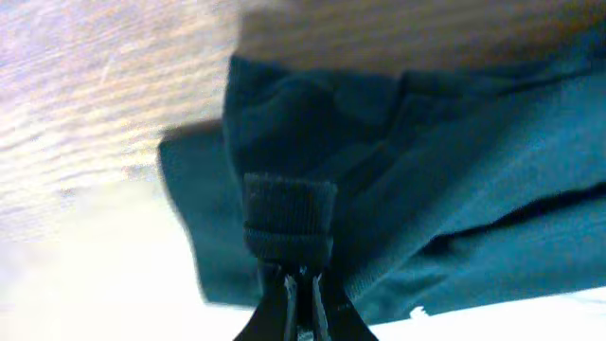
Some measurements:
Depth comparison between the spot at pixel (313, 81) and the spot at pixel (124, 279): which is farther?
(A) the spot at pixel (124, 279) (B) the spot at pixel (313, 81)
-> (A) the spot at pixel (124, 279)
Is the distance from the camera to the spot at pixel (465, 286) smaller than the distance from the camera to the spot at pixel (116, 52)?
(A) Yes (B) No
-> (B) No
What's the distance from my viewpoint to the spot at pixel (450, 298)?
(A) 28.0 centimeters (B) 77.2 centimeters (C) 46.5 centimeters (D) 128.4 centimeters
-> (A) 28.0 centimeters
